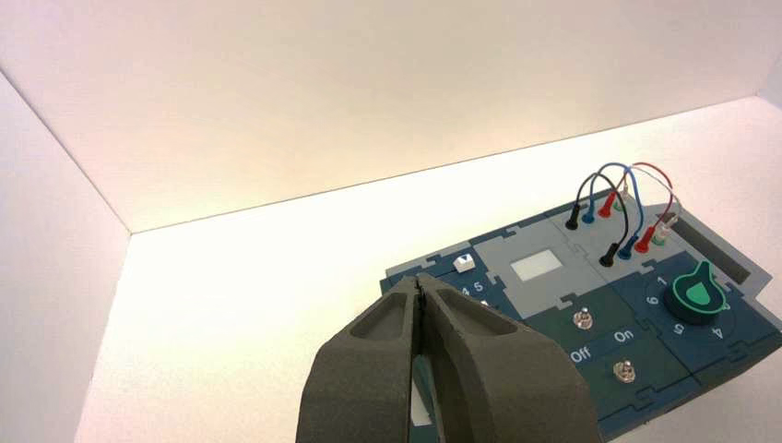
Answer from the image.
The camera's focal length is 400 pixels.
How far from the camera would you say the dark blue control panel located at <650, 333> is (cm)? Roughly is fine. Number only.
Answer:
36
